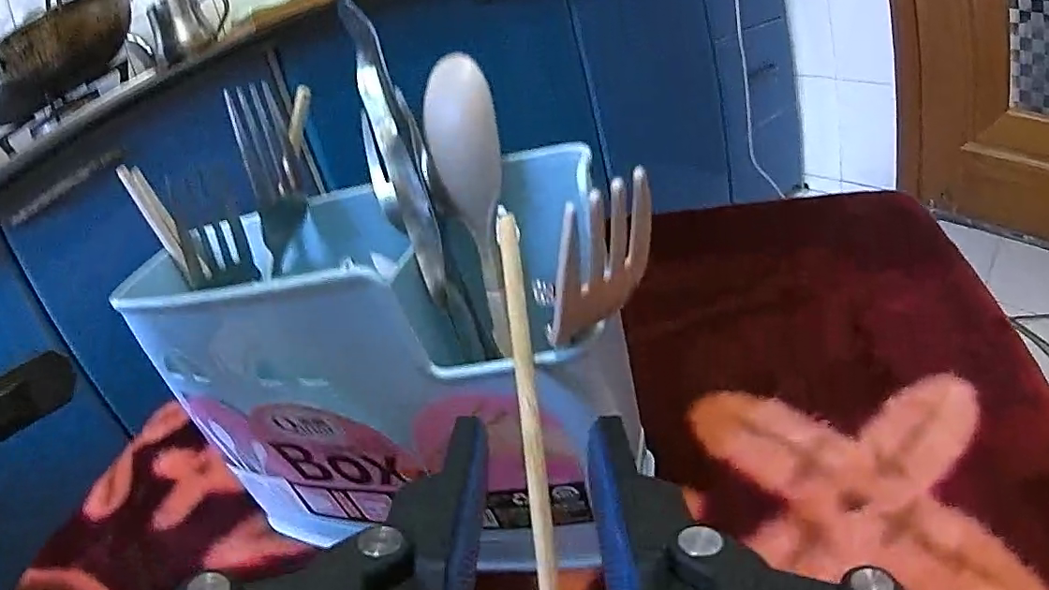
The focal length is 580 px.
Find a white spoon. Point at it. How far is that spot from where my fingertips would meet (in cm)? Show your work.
Where the fingertips would meet: pixel (539, 446), depth ≈ 12.9 cm
White spoon: pixel (462, 135), depth ≈ 17.3 cm
Forward = object depth - fingertip depth = 17.3 - 12.9 = 4.4 cm
Right of the fingertips ≈ -2.4 cm
Down from the fingertips ≈ -8.4 cm
Distance = √(forward² + right² + down²) = √(4.4² + (-2.4)² + (-8.4)²) = 9.8 cm
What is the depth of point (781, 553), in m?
0.178
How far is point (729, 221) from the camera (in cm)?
38.7
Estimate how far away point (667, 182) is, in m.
1.102
